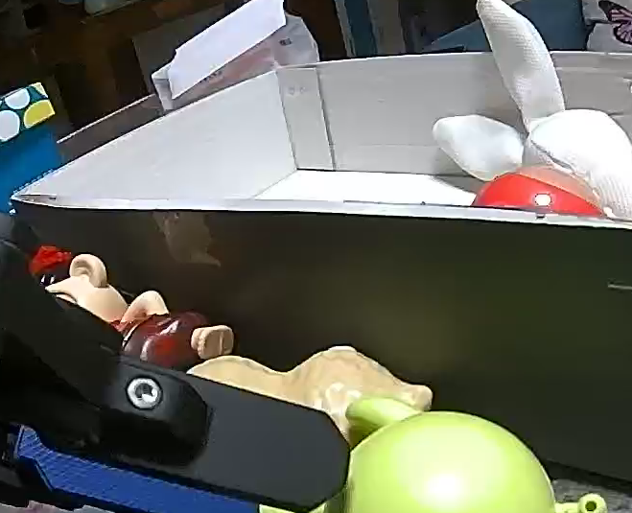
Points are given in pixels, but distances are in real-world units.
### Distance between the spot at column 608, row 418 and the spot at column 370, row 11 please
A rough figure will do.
Approximately 3445 mm.

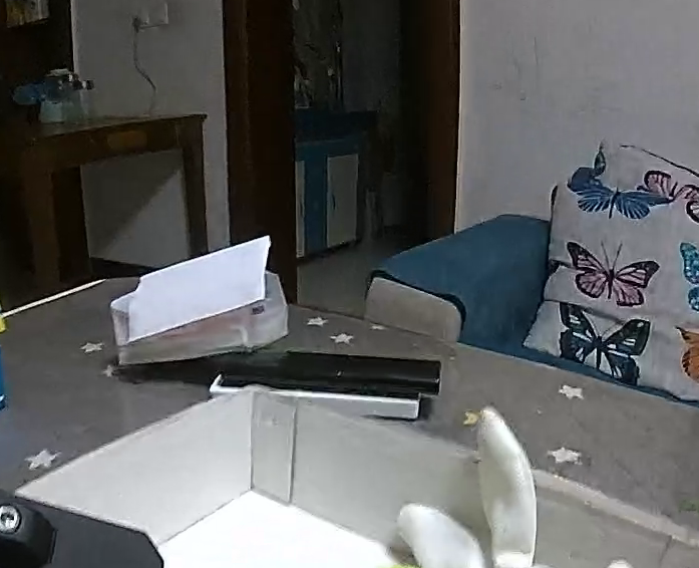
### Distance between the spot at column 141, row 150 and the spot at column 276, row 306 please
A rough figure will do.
Approximately 2033 mm.

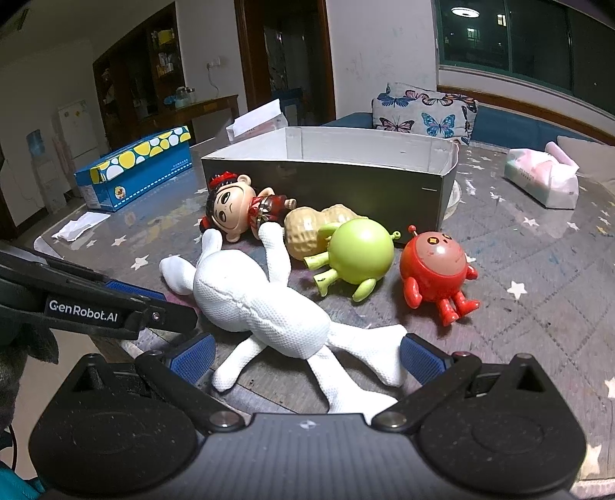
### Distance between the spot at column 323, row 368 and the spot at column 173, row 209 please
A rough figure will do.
Approximately 350 mm.

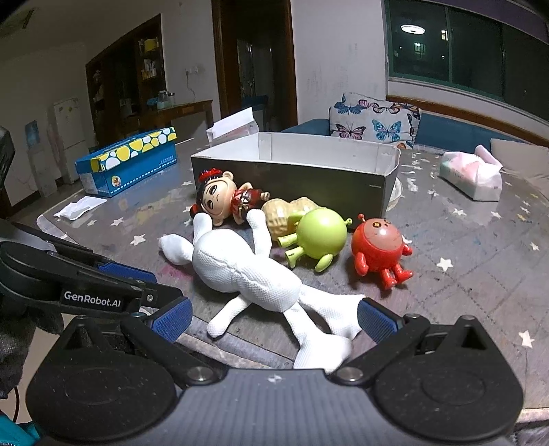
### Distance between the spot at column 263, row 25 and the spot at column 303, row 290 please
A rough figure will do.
Approximately 4027 mm.

